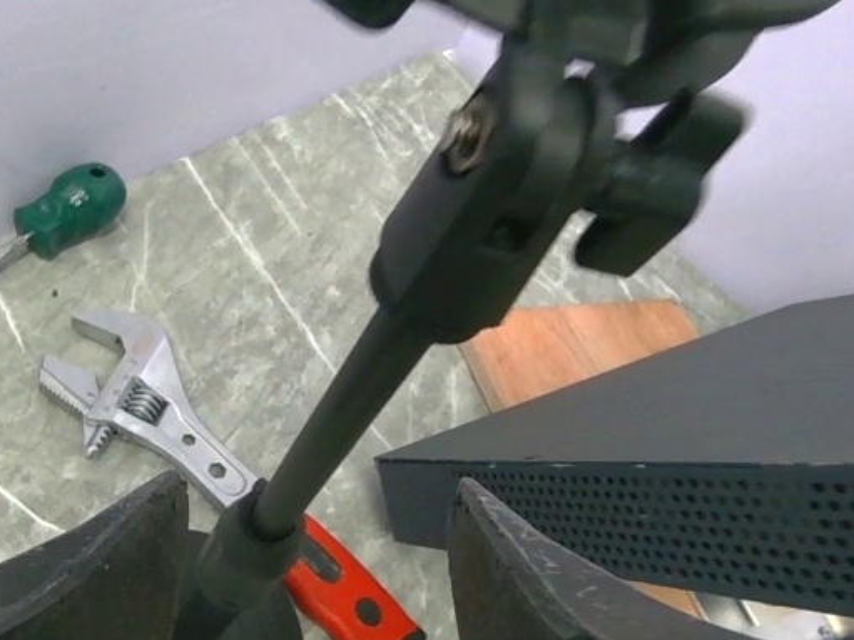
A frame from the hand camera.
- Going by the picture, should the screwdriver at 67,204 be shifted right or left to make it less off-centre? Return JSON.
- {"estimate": "right"}
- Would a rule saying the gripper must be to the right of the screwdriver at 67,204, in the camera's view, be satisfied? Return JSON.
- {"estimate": "yes"}
